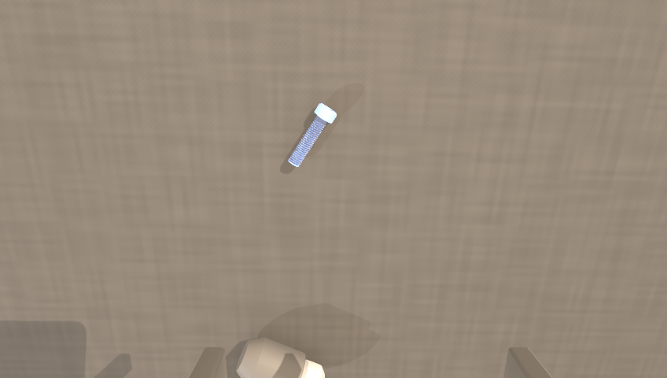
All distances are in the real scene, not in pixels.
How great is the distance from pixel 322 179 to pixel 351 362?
11.0 centimetres

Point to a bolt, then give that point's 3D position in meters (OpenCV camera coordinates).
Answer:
(312, 133), at (-0.009, -0.025, 0.177)

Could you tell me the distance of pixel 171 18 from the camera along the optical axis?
16.7 centimetres

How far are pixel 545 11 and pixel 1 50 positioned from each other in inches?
9.15

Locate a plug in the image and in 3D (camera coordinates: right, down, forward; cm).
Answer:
(275,361), at (-2.9, 8.7, 20.1)

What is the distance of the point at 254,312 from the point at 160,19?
0.148 metres

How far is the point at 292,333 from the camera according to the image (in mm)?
219

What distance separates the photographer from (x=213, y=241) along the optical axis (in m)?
0.200

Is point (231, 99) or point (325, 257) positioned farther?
point (325, 257)

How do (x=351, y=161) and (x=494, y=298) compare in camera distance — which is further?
(x=494, y=298)

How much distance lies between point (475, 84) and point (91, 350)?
24.3cm

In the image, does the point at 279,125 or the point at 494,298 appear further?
the point at 494,298

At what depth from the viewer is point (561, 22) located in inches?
6.73

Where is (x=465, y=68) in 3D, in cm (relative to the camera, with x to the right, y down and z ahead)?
(5.8, -5.3, 17.6)

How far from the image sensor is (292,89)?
177mm

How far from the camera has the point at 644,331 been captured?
224mm

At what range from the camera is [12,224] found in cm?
19.5

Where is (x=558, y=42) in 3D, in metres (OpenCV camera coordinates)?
(0.098, -0.064, 0.173)

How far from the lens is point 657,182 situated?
0.195 meters
